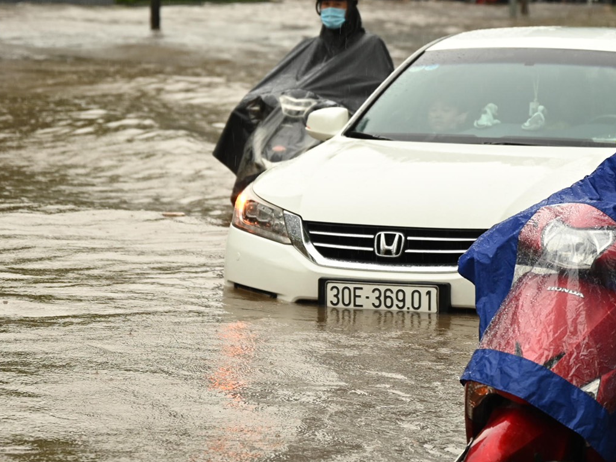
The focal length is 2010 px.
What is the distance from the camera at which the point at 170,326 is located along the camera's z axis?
8.61 metres

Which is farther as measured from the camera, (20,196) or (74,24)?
(74,24)

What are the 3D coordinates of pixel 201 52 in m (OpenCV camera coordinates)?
(-1.52, -2.55, 28.78)

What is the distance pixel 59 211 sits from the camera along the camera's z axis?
12.5m

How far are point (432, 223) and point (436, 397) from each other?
4.10 feet

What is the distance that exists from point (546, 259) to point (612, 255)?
197mm

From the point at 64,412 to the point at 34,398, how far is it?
0.88 ft

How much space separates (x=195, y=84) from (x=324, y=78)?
11875mm

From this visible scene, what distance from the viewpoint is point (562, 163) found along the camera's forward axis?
8672 mm

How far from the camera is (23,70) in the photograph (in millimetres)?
24351

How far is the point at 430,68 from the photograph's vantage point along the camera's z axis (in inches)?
381

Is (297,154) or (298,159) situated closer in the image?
(298,159)

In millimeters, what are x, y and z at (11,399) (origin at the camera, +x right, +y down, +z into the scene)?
(-1033, 586, 7095)

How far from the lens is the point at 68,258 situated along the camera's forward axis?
1060cm

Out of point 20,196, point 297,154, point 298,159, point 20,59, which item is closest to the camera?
point 298,159

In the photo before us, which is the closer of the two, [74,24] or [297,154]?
[297,154]

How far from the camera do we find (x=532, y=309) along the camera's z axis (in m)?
5.85

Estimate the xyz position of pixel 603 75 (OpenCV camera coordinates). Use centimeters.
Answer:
(137, -72, 930)

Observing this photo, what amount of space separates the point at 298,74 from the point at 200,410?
4.75 m

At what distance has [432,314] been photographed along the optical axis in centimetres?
831

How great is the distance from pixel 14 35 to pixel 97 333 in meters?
23.6

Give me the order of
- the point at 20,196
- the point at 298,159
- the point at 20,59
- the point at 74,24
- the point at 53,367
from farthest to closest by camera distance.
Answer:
the point at 74,24
the point at 20,59
the point at 20,196
the point at 298,159
the point at 53,367

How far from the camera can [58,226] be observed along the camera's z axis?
11851 mm
